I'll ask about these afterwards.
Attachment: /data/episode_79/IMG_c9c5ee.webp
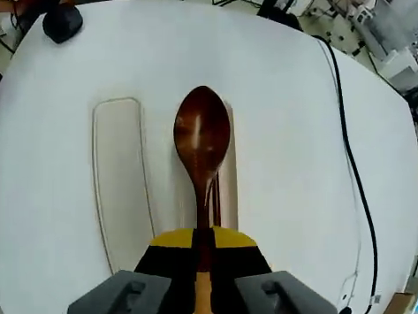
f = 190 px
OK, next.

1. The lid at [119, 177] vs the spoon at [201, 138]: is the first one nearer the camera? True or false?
False.
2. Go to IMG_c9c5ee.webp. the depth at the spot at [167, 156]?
6.9 inches.
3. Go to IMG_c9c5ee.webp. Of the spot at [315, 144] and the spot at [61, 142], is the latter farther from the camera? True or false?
False.
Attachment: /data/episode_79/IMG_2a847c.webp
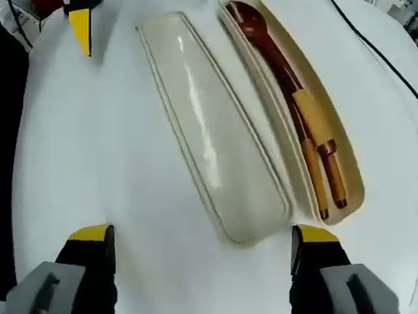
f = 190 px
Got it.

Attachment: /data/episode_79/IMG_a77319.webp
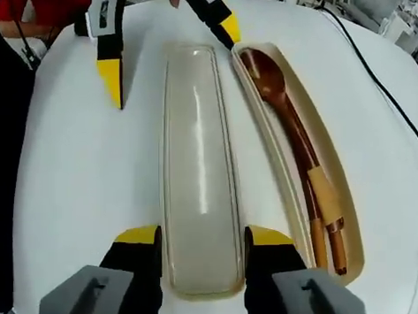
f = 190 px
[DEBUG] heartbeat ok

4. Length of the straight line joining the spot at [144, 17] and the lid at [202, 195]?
11.0 inches.
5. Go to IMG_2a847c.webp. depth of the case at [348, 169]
4.6 inches.
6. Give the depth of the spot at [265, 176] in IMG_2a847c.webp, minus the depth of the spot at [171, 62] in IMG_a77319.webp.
-1.7 inches.
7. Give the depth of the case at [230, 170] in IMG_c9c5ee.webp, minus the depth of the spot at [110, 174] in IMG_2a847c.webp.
1.9 inches.
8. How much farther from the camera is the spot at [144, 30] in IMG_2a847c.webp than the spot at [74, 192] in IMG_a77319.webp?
1.5 inches.
